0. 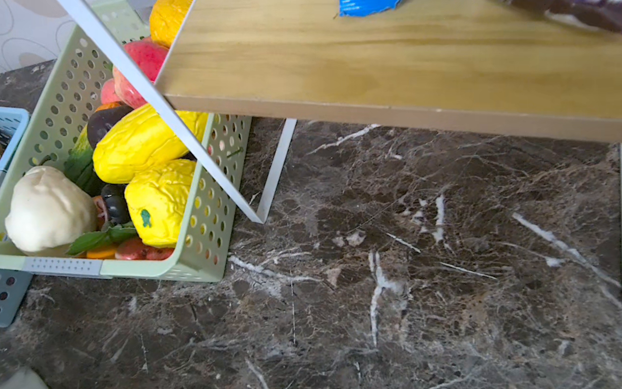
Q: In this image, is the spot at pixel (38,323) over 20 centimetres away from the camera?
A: yes
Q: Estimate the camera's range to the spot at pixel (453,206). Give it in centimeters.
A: 28.1 centimetres
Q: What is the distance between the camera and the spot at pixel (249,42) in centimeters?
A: 17.3 centimetres
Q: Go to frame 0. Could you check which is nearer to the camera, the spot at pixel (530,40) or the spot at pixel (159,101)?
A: the spot at pixel (530,40)
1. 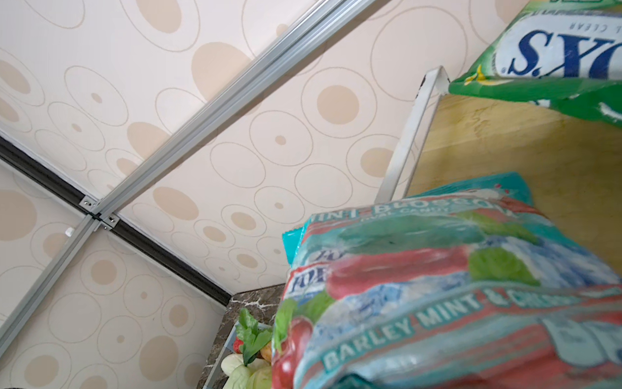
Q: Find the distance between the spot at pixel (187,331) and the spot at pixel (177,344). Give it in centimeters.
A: 4.2 centimetres
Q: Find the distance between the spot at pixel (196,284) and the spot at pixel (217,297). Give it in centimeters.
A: 7.8 centimetres
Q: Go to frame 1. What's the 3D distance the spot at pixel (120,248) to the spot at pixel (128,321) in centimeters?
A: 17.5 centimetres
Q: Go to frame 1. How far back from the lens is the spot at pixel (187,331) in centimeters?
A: 89.2 centimetres
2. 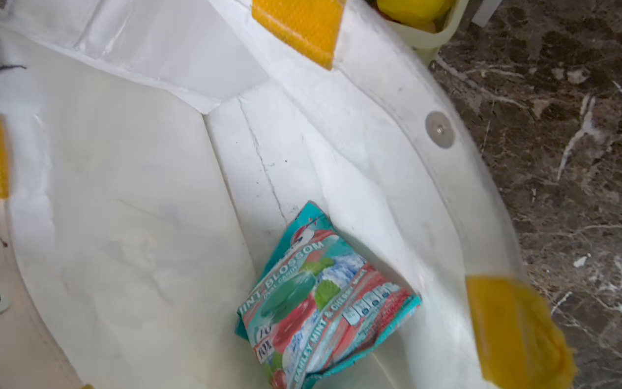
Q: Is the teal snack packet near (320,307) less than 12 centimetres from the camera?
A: no
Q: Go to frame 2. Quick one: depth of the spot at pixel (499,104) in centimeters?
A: 31.0 centimetres
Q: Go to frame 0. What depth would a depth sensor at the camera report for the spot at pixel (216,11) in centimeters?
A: 19.1 centimetres
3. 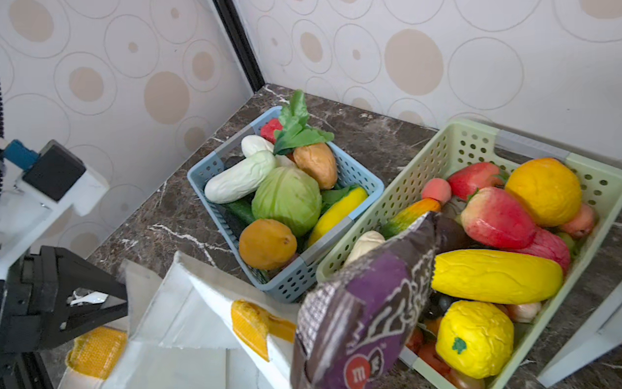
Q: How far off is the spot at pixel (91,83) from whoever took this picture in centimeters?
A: 62.8 centimetres
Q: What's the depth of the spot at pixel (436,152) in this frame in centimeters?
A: 48.0 centimetres
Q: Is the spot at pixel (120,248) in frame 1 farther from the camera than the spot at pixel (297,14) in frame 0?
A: yes
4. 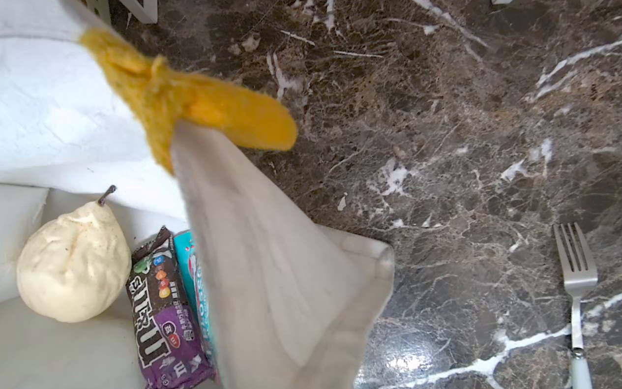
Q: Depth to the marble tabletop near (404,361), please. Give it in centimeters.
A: 27.1 centimetres
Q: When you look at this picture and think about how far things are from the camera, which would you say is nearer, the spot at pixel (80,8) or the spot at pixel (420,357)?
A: the spot at pixel (80,8)
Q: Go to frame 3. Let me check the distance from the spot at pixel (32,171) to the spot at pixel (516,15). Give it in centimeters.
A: 51.9 centimetres
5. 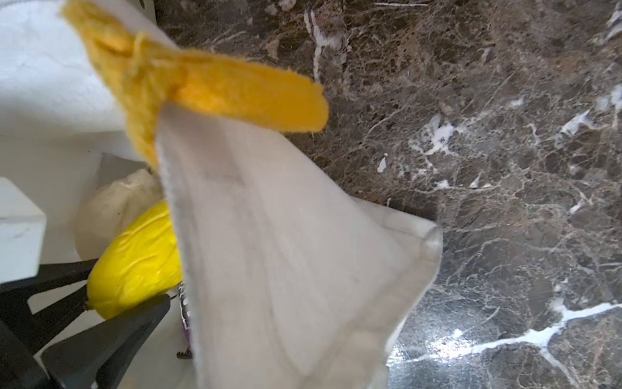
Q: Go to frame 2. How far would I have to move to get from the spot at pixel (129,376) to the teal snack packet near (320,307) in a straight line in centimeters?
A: 12.5 centimetres
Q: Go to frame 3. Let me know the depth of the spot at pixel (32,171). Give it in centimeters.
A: 22.2 centimetres
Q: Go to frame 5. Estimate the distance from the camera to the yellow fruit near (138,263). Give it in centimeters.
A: 19.0 centimetres
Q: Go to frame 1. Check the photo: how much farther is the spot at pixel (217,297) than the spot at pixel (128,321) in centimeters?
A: 18.4 centimetres
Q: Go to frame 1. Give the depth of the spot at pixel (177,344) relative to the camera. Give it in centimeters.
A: 86.0 centimetres
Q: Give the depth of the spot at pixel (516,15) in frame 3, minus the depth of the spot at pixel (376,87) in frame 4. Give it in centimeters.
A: 14.7 centimetres
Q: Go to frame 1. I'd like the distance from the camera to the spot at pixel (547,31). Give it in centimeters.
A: 17.7 centimetres
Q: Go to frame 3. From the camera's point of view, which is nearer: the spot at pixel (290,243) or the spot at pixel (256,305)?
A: the spot at pixel (256,305)
